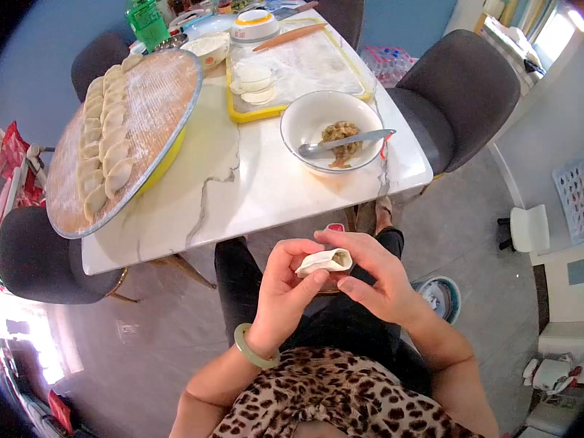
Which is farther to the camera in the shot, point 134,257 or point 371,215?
point 371,215

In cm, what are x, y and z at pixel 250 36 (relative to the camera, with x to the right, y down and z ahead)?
(-11.4, -48.0, 44.0)

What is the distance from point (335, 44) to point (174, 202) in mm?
554

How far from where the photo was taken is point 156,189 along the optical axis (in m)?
0.373

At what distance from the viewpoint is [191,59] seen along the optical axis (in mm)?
290

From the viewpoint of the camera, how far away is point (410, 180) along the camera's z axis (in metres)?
0.363

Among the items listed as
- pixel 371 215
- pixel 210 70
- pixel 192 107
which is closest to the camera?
pixel 192 107

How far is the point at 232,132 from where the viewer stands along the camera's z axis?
0.396m

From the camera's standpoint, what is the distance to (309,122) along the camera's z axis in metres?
0.347

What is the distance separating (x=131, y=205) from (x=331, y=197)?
38.4 centimetres

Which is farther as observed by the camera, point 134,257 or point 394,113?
point 394,113

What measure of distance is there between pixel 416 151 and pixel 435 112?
1.695 ft

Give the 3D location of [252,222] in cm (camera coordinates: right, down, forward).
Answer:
(-6.3, 0.5, 35.0)

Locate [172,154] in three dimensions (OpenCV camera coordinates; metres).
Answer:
(-0.235, -0.125, 0.382)

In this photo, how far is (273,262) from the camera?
0.236 meters

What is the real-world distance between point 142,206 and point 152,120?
0.183 meters

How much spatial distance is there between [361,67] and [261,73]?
0.804 ft

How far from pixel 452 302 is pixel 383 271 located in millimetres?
861

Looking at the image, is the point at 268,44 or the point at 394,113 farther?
the point at 268,44

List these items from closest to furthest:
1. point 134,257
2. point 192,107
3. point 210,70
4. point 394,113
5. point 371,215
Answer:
point 192,107, point 134,257, point 394,113, point 210,70, point 371,215

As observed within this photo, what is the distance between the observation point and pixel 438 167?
0.719m

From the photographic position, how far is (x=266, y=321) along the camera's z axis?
0.232 metres

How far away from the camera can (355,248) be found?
0.226 meters
